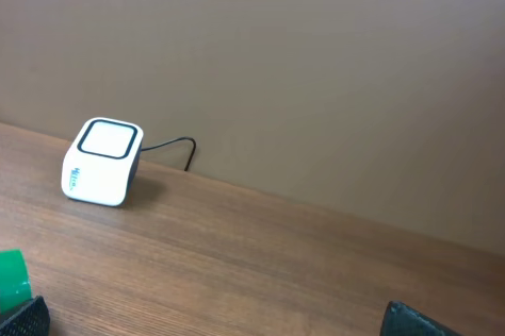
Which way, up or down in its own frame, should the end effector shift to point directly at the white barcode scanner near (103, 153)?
down

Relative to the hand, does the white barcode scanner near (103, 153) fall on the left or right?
left

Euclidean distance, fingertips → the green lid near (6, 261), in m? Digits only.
0.224

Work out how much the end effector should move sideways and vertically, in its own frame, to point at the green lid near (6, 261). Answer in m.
left by 0.156 / down by 0.083

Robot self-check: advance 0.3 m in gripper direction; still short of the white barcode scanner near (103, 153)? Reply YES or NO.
YES

